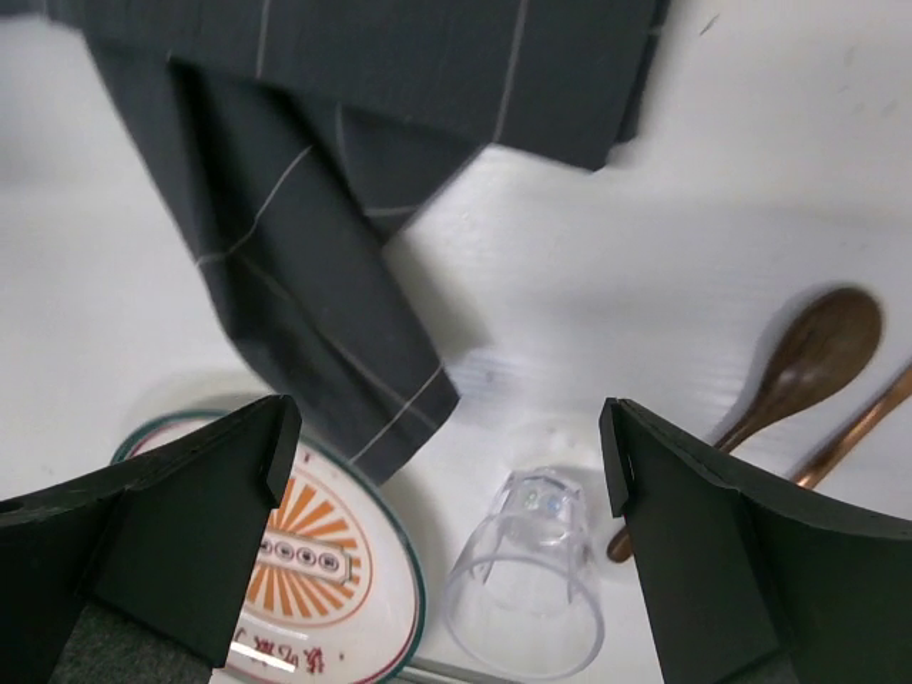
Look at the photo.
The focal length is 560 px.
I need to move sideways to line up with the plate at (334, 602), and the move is 3 in to the left.
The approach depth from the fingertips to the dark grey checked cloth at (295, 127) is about 5 in.
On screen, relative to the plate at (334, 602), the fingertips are higher.
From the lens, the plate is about 13 in away.
